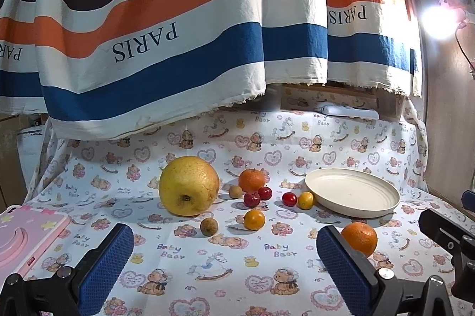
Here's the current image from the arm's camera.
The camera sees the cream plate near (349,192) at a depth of 14.7 inches.
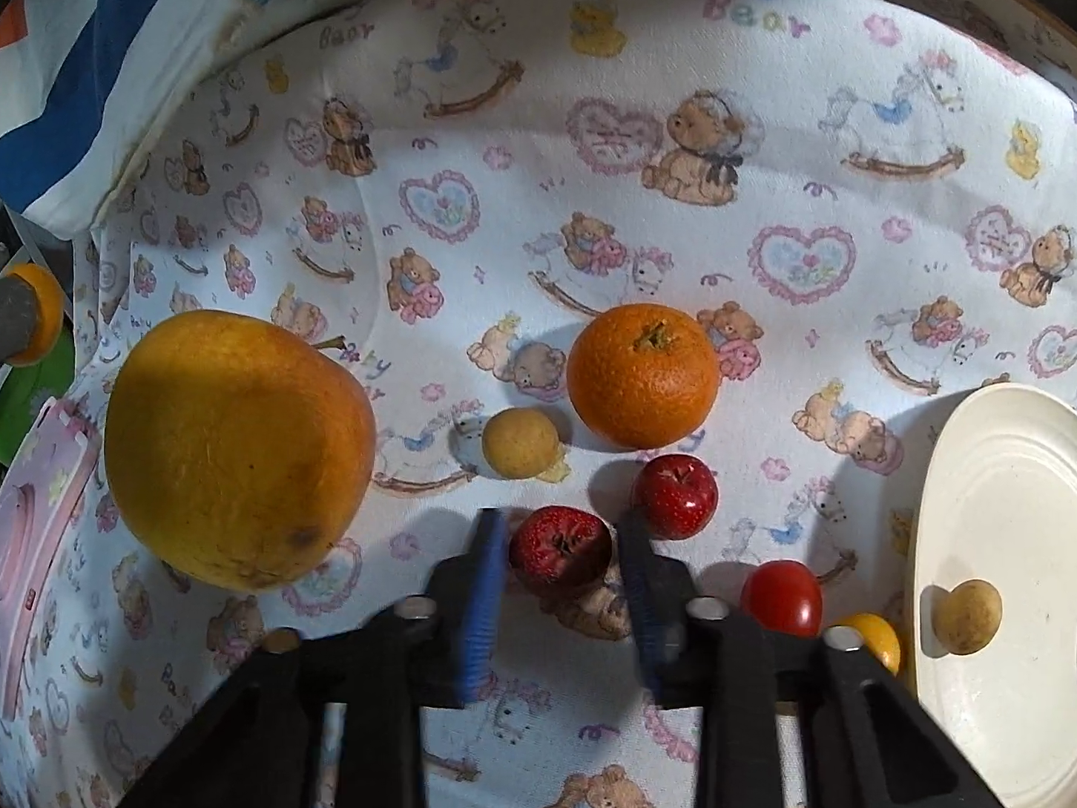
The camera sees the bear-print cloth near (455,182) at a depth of 5.9 inches.
